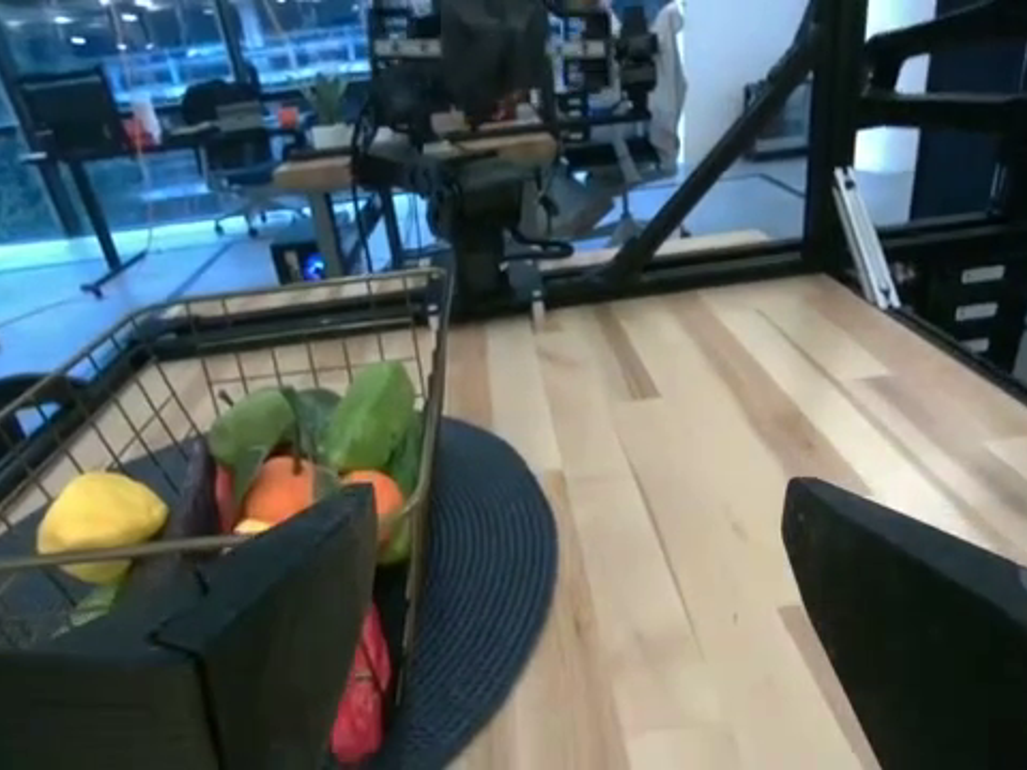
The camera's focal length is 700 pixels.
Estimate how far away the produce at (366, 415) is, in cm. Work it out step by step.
Physical span ≈ 4.1 cm
Opposite edges: (343, 400), (400, 437)
Span in pixels = √((400 − 343)² + (437 − 400)²) = 68 px
Depth = focal length × physical span ÷ span in pixels = 700 × 4.1 ÷ 68 = 42.2 cm
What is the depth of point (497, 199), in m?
0.69
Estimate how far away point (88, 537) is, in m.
0.32
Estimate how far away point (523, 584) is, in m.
0.37
